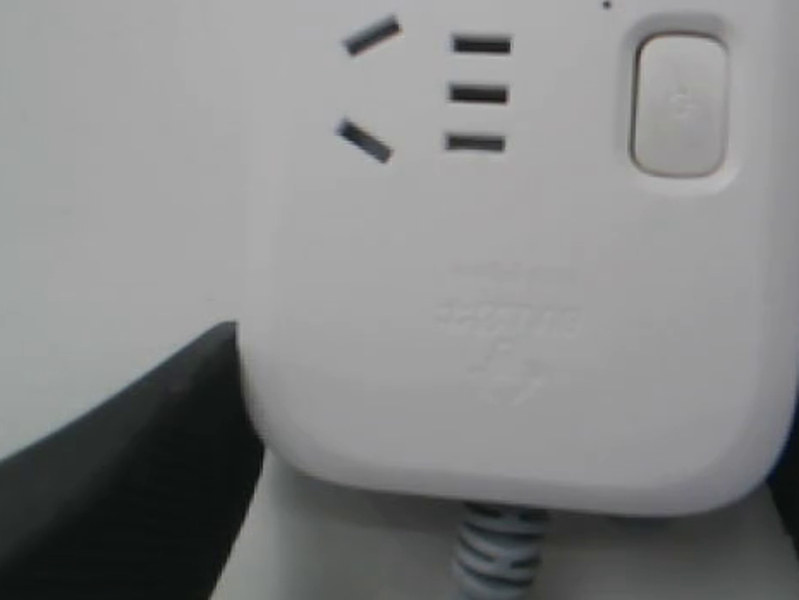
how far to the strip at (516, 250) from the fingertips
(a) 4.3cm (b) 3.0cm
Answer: (b)
